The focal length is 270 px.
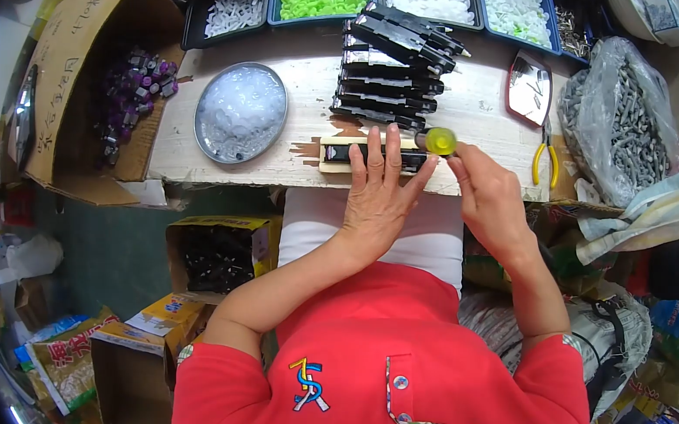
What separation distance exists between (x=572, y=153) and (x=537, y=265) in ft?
0.80

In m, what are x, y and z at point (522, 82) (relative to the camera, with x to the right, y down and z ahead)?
(0.280, -0.202, 0.309)

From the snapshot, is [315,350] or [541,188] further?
[541,188]

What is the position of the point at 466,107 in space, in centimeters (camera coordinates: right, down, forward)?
(17.4, -14.4, 31.9)

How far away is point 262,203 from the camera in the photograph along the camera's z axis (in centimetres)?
108.7

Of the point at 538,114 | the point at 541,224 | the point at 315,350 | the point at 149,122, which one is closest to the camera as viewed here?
the point at 315,350

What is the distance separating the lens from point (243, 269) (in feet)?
2.32

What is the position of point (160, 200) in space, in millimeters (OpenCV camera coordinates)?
(-292, -16, 364)

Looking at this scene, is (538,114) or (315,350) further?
(538,114)

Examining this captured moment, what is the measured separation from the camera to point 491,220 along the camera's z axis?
201 mm

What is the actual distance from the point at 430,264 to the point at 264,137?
0.34 m

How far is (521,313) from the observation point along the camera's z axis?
0.823 feet

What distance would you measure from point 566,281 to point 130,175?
1012 mm

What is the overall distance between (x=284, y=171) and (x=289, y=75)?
0.14 meters

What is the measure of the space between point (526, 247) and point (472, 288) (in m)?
0.83

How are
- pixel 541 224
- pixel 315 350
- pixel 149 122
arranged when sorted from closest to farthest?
pixel 315 350 → pixel 149 122 → pixel 541 224

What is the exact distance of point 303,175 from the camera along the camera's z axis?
1.126ft

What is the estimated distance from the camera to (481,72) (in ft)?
1.02

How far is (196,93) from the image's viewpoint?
349 mm

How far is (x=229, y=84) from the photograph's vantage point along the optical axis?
32.7 cm

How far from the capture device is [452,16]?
0.27 meters

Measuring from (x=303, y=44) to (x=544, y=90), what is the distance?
38.5cm

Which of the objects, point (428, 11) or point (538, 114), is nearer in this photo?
point (428, 11)
